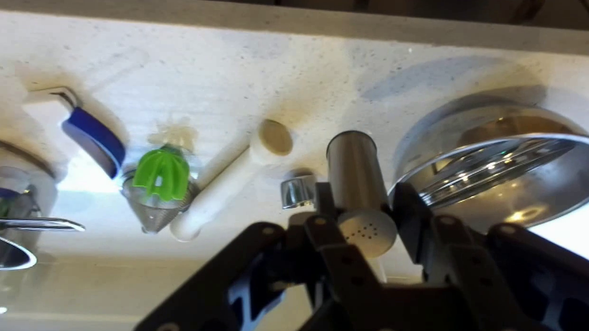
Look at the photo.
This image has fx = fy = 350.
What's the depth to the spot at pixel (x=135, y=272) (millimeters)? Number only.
738

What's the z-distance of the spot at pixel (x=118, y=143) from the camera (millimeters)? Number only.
392

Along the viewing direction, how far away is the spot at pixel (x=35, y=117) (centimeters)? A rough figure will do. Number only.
34

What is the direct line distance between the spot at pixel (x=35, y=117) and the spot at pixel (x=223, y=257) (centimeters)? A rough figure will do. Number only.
33

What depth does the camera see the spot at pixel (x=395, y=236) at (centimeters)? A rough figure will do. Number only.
16

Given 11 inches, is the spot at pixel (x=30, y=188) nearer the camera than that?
no

